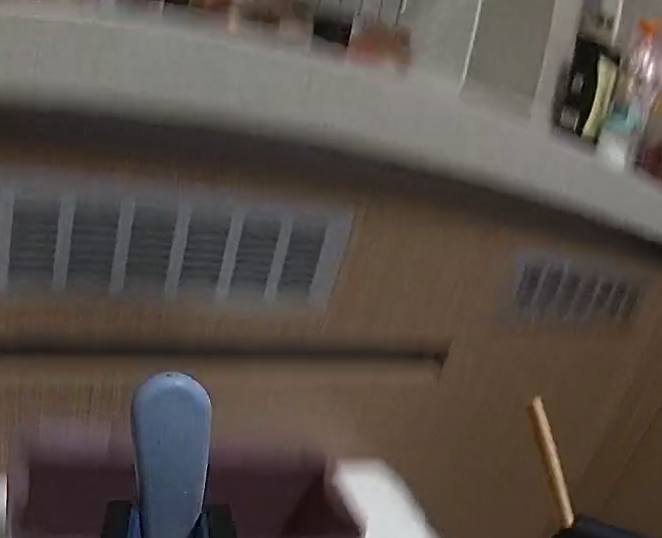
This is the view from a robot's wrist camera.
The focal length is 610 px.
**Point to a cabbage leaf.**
no cabbage leaf in this image

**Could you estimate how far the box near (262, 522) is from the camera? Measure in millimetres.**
365 mm

